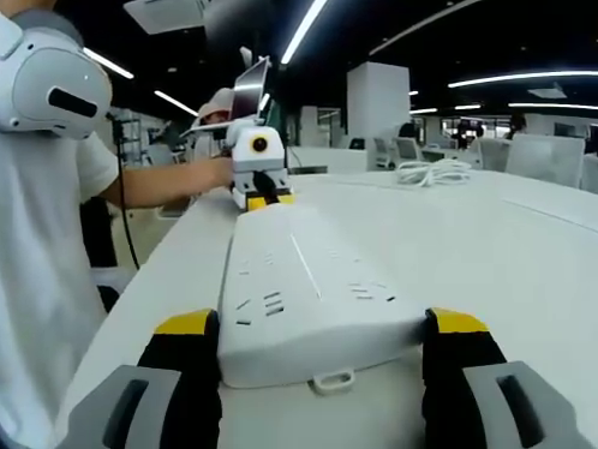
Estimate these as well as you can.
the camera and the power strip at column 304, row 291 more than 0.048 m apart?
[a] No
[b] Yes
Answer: b
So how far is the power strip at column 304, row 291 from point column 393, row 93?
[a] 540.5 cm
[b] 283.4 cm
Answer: a
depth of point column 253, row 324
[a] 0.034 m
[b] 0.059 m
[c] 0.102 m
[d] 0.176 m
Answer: c
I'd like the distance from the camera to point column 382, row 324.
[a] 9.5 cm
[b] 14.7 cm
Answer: a
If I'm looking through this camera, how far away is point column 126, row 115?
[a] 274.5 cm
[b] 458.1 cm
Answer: b
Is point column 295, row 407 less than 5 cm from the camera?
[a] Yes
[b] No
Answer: b
